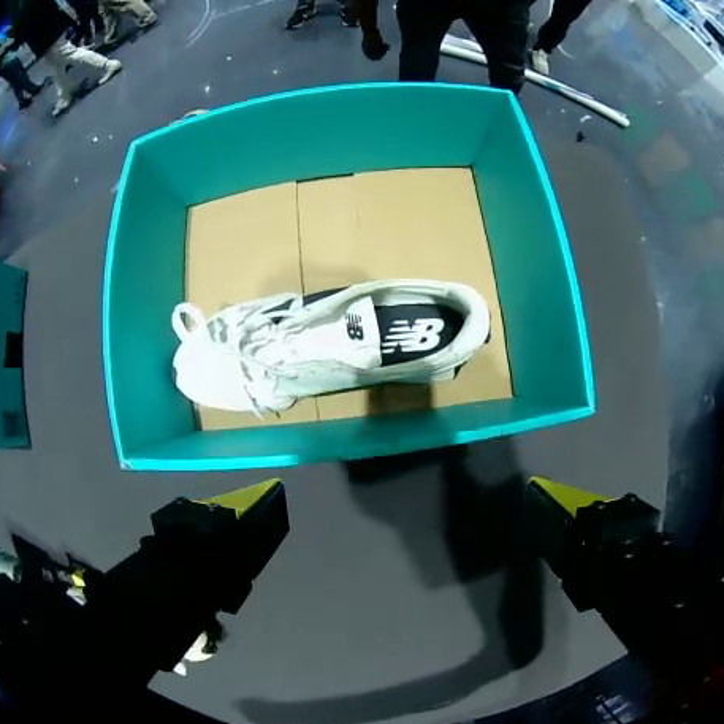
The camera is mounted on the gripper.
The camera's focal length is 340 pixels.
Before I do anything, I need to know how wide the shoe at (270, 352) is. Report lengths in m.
0.074 m

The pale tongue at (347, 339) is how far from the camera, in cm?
24.2 cm

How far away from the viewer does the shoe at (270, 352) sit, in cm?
25.1 cm

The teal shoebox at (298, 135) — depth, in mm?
259 mm

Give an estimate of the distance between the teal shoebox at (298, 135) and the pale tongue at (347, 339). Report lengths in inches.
8.5 in

